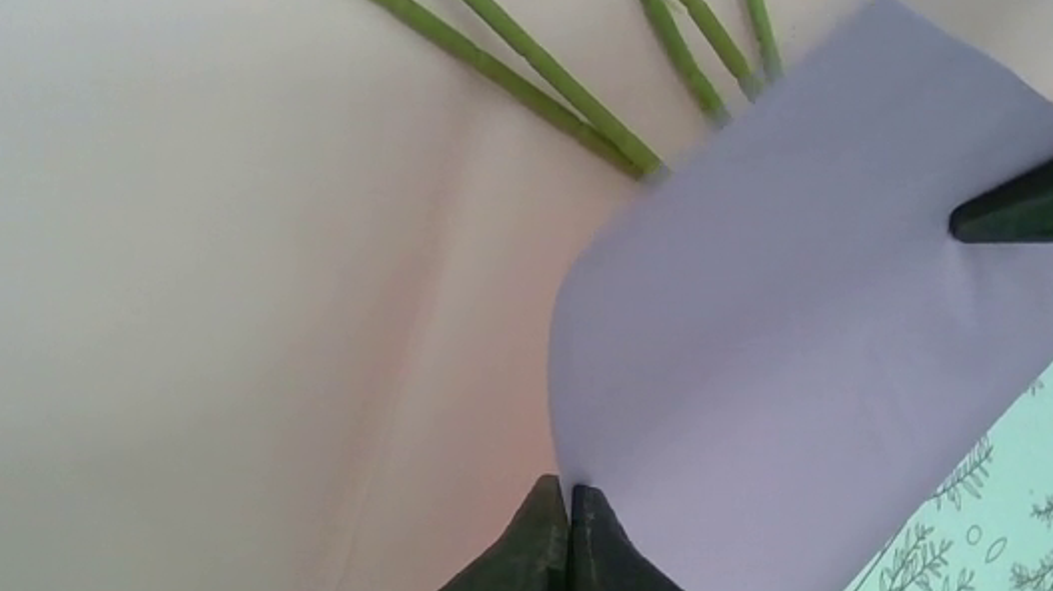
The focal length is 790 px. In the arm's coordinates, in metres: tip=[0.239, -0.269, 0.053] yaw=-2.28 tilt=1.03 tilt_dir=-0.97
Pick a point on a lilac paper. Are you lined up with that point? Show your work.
Lilac paper: at (782, 352)
Going straight down, the gripper lands at: (501, 493)
Offset right in the image ≈ 0.068 m
Offset up in the image ≈ 0.036 m
Image right, in the arm's axes = (cos(yaw), sin(yaw)) = (cos(-2.28), sin(-2.28)) = (-0.651, -0.759)
Image up, in the arm's axes = (-sin(yaw), cos(yaw)) = (0.759, -0.651)
Move = offset right · image right + offset up · image up = 0.068 · (-0.651, -0.759) + 0.036 · (0.759, -0.651) = (-0.017, -0.075) m
Target = tip + move = (0.239, -0.269) + (-0.017, -0.075) = (0.222, -0.344) m
Length of the move = √((-0.017)² + (-0.075)²) = 0.077 m
Lined up (within 0.02 m)? 0.077 ≥ 0.02, so no
